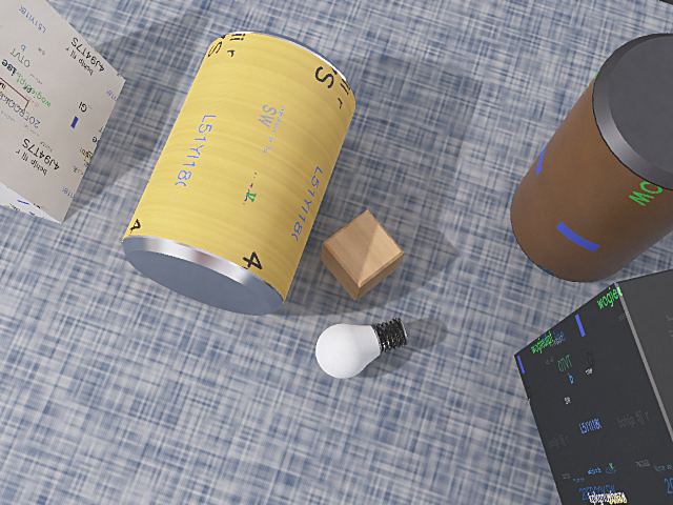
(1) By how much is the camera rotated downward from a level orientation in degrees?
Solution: 71 deg
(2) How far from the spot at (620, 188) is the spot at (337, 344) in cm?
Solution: 14 cm
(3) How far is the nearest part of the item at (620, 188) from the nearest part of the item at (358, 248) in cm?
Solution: 6 cm
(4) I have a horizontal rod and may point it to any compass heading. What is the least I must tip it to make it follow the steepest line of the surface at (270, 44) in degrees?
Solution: 6 deg
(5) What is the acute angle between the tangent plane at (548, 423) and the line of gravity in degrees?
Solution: 0 deg
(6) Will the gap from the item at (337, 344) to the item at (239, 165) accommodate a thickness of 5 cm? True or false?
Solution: false
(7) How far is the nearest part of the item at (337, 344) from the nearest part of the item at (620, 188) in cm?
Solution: 7 cm
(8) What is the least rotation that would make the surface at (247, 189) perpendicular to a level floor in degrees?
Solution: 73 deg
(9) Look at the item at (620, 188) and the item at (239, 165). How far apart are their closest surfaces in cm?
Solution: 9 cm
